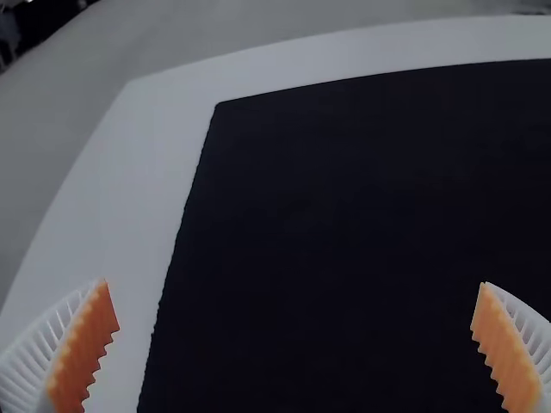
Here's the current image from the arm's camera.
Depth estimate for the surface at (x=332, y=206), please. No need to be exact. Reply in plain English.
18 inches or so.
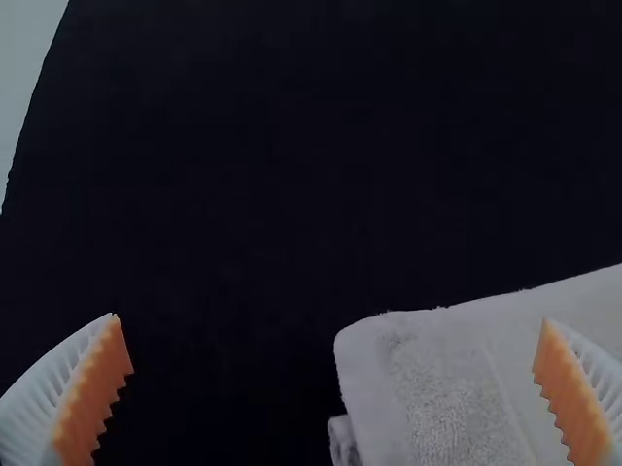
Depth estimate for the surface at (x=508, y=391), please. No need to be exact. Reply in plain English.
8 inches or so.
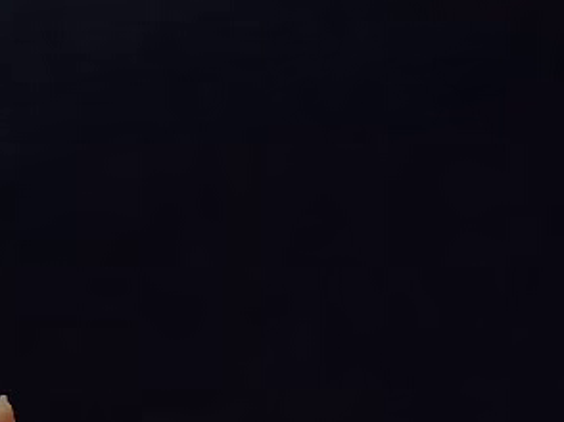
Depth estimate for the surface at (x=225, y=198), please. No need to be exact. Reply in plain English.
13 inches or so.
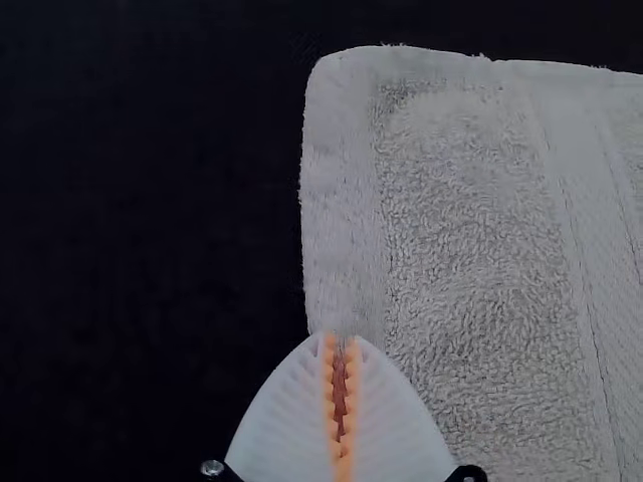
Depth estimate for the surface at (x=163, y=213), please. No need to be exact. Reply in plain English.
6 inches or so.
